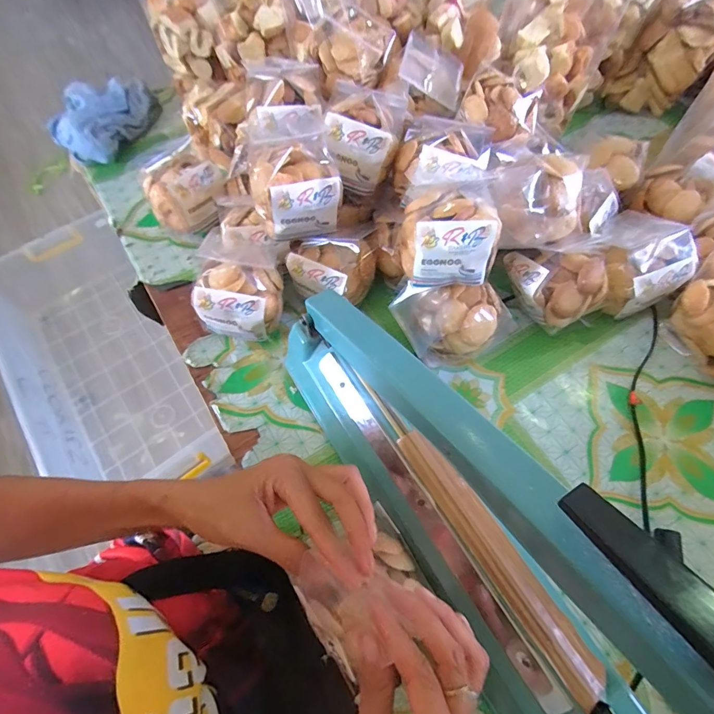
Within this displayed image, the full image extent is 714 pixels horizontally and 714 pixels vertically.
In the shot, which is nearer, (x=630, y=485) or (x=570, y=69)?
(x=630, y=485)

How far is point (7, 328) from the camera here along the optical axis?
3.550 ft

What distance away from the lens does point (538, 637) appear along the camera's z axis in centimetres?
27.5

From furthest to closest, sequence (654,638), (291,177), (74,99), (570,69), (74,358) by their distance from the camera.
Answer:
(74,358)
(74,99)
(570,69)
(291,177)
(654,638)

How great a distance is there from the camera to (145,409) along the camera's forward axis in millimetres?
1115

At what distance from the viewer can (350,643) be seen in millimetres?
275

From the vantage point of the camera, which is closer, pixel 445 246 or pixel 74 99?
pixel 445 246

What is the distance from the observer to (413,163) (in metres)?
0.420

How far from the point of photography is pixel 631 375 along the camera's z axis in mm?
456

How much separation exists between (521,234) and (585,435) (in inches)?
8.63

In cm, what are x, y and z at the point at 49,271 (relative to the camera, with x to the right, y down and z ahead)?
(-94.3, -26.2, 125.5)

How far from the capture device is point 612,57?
584 mm

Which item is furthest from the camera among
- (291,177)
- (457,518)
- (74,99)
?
(74,99)

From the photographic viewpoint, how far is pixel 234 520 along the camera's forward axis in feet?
0.882

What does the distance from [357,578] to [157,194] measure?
0.515 m

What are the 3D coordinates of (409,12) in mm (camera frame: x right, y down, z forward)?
(72, -473, 562)

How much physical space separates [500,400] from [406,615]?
27.0cm

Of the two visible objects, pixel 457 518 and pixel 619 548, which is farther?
pixel 457 518

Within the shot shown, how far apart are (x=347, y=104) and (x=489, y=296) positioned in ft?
0.839

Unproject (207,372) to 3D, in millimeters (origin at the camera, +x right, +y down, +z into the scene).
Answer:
(-168, 17, 458)

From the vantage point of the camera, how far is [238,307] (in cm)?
41.9

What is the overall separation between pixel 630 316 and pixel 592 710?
1.313ft

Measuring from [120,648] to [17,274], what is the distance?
4.462 ft
